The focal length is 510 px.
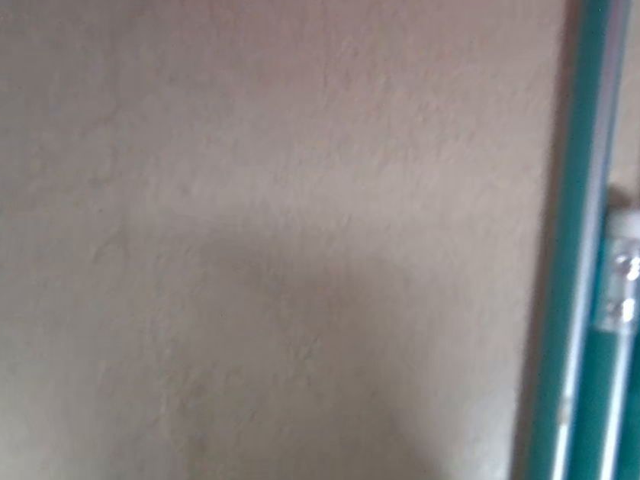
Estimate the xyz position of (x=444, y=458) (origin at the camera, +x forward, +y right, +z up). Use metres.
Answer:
(0.088, 0.022, -0.037)

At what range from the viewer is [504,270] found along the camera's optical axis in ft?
0.287

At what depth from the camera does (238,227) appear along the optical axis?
0.090m

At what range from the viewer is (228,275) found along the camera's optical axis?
0.090m

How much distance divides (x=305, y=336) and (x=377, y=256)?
1.8 centimetres

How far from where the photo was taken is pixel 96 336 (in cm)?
9.2

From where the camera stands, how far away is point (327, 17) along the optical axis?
0.089m

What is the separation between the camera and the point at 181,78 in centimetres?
9.0

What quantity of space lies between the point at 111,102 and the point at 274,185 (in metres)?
0.031

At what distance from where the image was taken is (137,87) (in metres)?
0.091

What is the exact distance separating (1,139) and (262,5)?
5.1 centimetres

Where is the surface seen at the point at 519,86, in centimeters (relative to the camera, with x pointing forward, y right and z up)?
(8.7, 3.3, 2.3)

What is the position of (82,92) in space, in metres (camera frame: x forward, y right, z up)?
(0.092, -0.041, 0.023)

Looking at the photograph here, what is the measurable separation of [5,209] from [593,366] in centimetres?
10.6

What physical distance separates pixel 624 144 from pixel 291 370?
0.066 m

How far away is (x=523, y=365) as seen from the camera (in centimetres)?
8.7

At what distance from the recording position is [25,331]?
0.093m
